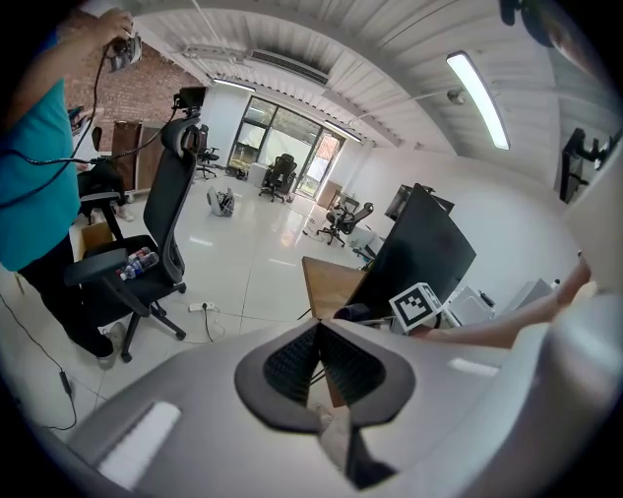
* **camera-to-pixel 361,258 distance (meters):** 2.88
* **distance from camera to pixel 408,248 (meters):** 0.28
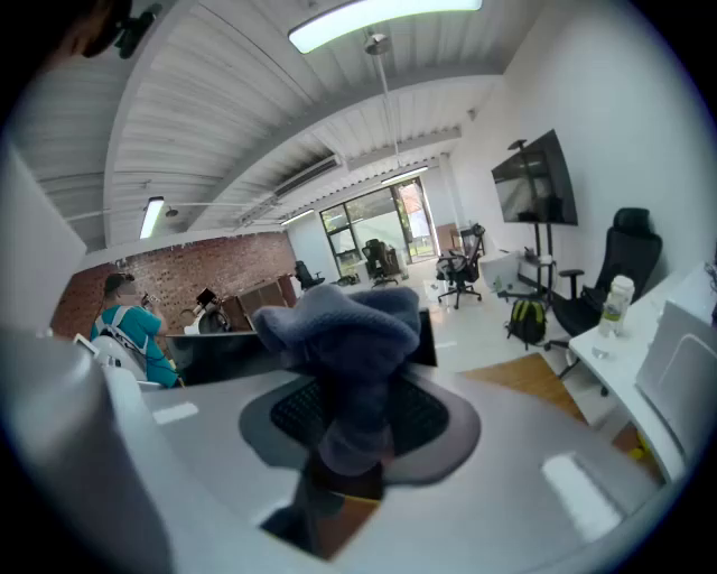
* **camera-to-pixel 501,331 distance (meters):** 1.39
* **distance from camera to pixel 457,181 (meters):** 3.40
